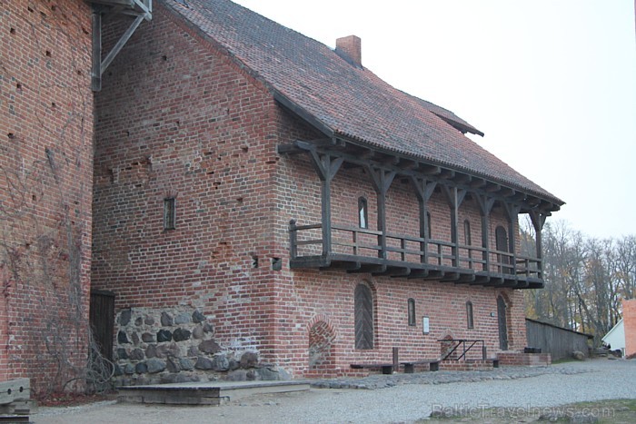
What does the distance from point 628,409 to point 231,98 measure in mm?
11097

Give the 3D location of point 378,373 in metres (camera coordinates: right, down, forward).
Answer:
(1.43, 3.83, 20.80)

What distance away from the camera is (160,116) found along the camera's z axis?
2111 cm

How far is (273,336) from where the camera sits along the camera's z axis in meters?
18.5

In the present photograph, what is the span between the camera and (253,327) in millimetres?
18844

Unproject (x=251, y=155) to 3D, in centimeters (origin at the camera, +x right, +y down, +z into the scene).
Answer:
(-148, -125, 1948)

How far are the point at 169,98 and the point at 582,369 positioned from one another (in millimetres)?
13476

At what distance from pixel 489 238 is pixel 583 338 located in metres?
11.4

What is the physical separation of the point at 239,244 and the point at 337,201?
291 centimetres

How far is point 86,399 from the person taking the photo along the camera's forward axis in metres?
17.1

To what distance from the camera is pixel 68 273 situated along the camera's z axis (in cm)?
1733

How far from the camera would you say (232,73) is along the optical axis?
65.5 feet

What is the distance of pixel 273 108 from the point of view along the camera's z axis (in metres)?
19.3

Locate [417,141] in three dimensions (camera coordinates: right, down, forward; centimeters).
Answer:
(264, -188, 2328)

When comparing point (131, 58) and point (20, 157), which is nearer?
point (20, 157)

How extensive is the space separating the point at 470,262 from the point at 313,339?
21.7 feet

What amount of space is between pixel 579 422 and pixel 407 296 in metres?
12.0

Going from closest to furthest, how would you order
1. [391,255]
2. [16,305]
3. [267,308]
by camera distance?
[16,305]
[267,308]
[391,255]

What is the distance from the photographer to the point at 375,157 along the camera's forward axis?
20328 mm

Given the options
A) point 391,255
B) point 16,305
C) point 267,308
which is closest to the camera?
point 16,305

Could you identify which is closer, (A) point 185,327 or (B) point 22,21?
(B) point 22,21

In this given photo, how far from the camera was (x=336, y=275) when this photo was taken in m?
20.4
